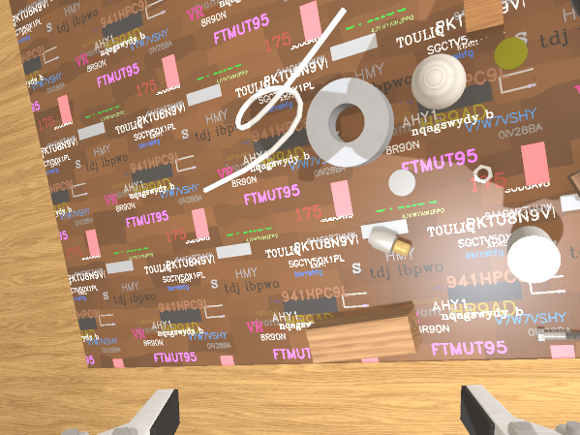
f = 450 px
Prompt: How much does the wrist need to advance for the fingertips to be even with the coin located at (402, 182) (cm)? Number only.
Response: 22.7

Prompt: Up or down in my own frame, to aim at the cylinder located at (533, 255)?
Response: up

Prompt: Find: distance between gripper tips and the plug located at (388, 242). Answer in cm. Number only.
Response: 22.8

Prompt: Is it an upward or downward move in the gripper's image to point at the ball located at (439, 81)?
Response: up

Prompt: What's the approach-axis offset to the roll of tape located at (329, 113) from the fingertips (cm)? Number only.
Response: 23.5

